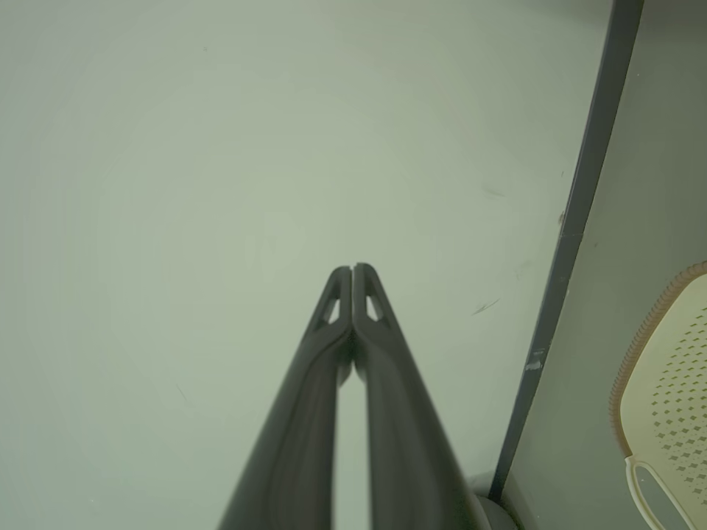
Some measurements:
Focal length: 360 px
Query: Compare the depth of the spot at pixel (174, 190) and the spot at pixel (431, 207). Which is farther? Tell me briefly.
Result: The spot at pixel (431, 207) is the farther one.
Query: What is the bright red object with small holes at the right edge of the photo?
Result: The object with small holes at the right edge is cream or pale yellow with a brownish rim, not bright red.
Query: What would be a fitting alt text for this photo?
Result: A dark two-fingered gripper points toward a plain pale surface bordered by a dark grey strip, with a perforated item partly visible at the right.
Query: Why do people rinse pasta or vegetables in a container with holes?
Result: The holes let the water drain away while the food stays inside.
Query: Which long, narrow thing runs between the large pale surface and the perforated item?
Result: A dark grey strip runs between the large pale surface and the perforated item.
